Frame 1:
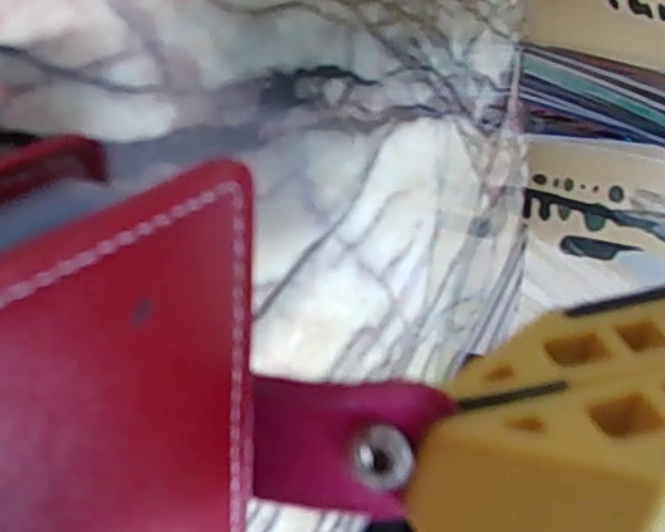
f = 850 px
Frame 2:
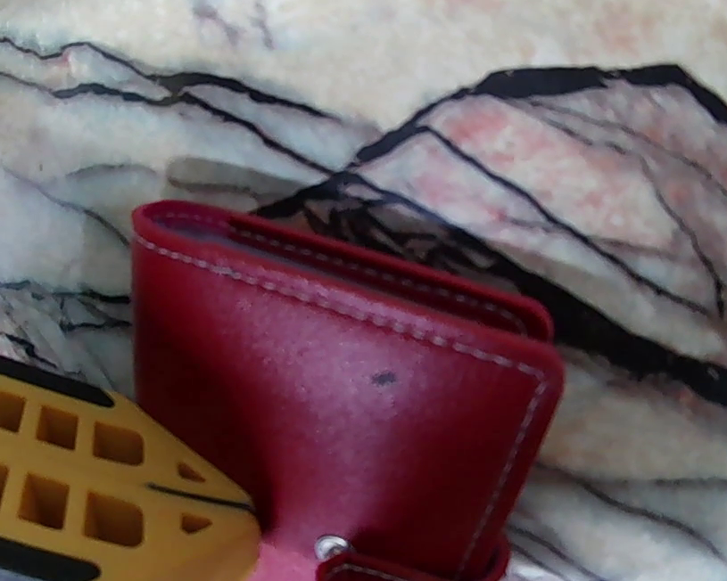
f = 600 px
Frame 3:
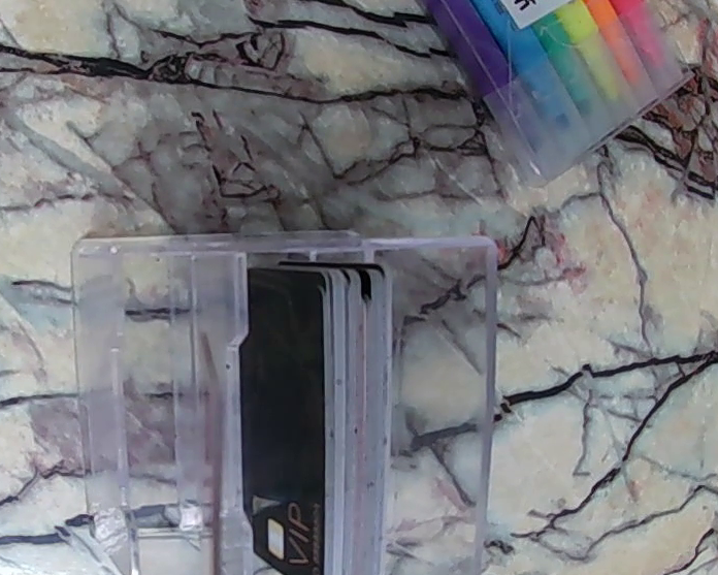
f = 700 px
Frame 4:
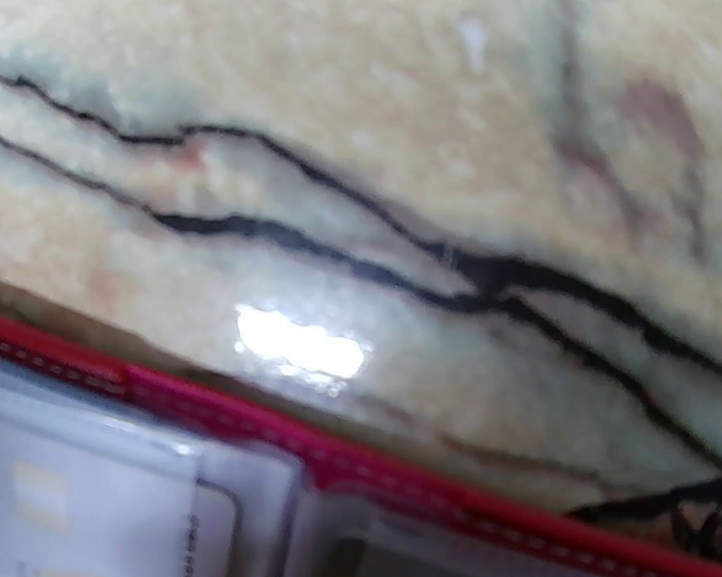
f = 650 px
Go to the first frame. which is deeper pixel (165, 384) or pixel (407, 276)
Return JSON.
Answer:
{"estimate": "pixel (407, 276)"}
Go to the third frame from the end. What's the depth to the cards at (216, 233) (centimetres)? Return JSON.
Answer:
{"estimate_cm": 10.0}
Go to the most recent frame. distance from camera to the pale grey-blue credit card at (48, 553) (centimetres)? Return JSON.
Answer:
{"estimate_cm": 7.9}
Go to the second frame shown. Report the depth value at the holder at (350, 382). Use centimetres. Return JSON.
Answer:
{"estimate_cm": 8.9}
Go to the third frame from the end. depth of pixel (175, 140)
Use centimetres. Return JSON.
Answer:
{"estimate_cm": 10.7}
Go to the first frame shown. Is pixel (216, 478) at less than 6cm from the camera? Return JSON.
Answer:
{"estimate": false}
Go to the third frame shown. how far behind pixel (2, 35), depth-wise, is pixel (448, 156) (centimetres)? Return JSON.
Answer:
{"estimate_cm": 4.4}
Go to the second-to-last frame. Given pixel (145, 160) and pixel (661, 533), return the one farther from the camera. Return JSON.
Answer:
{"estimate": "pixel (661, 533)"}
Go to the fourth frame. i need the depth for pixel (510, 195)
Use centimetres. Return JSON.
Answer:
{"estimate_cm": 5.9}
